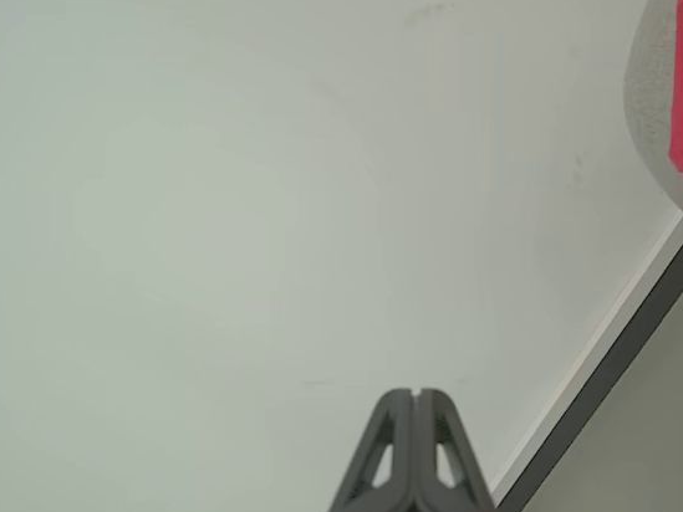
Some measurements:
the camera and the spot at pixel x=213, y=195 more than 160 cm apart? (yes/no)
No.
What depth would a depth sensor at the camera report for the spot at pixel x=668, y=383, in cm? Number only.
68.8
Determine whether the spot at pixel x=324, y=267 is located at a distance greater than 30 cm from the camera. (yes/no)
Yes.
